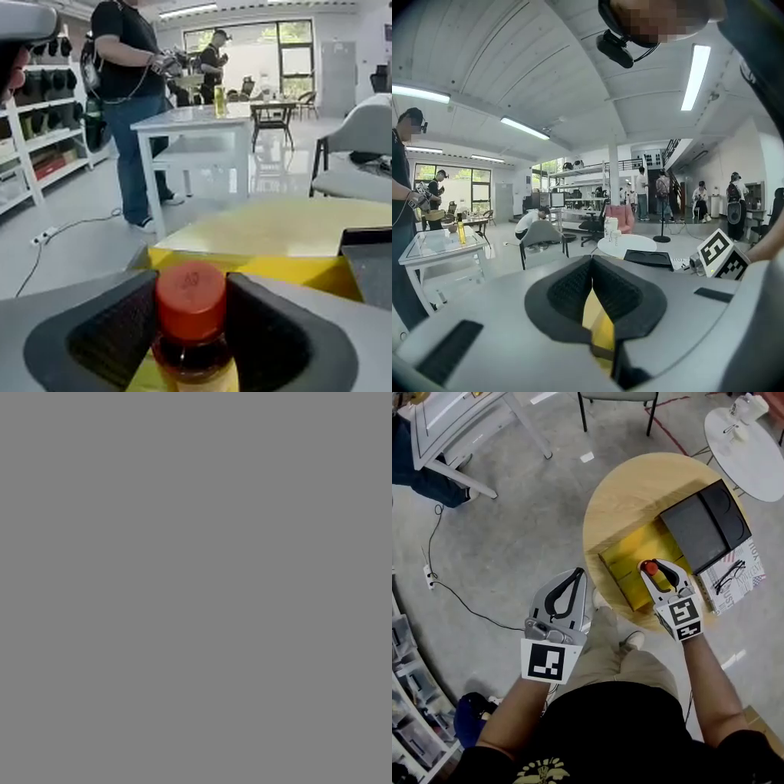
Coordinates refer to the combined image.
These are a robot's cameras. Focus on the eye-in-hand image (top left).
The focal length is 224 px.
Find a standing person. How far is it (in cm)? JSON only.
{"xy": [124, 72], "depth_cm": 117.0}
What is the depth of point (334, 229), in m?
0.307
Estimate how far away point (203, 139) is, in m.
1.521
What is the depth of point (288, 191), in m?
1.946
